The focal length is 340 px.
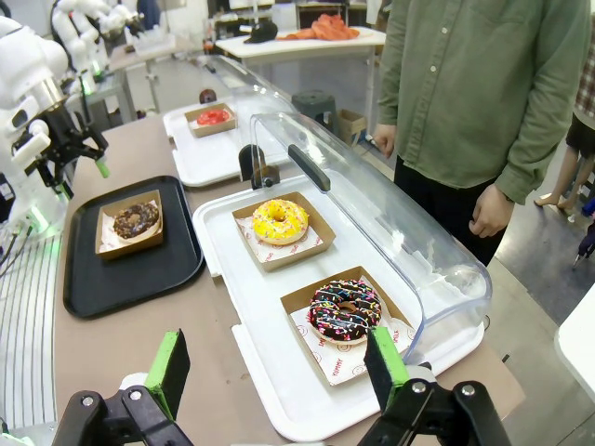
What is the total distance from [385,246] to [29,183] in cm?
94.5

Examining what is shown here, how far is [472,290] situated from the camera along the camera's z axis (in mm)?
293

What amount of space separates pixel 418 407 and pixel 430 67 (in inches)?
22.90

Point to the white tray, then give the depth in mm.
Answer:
(264,375), 368 mm

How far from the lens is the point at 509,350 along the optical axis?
1053 millimetres

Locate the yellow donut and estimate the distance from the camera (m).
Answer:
(279, 219), 0.569 m

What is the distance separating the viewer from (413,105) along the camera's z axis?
59.9 cm

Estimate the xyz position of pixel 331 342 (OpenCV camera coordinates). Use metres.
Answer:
(0.042, 0.140, 0.402)

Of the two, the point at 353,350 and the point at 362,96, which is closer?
the point at 353,350

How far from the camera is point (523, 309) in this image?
3.882 ft

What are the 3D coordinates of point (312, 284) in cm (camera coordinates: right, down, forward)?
(2.0, 7.5, 45.6)

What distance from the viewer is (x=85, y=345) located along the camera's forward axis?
0.418 m

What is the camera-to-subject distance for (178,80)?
310.8cm

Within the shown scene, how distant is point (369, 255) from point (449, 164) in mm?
247

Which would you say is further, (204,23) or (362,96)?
(204,23)

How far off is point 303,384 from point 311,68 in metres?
2.444

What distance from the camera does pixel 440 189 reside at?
678 mm

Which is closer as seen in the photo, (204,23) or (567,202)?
(567,202)

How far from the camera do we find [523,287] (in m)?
1.275
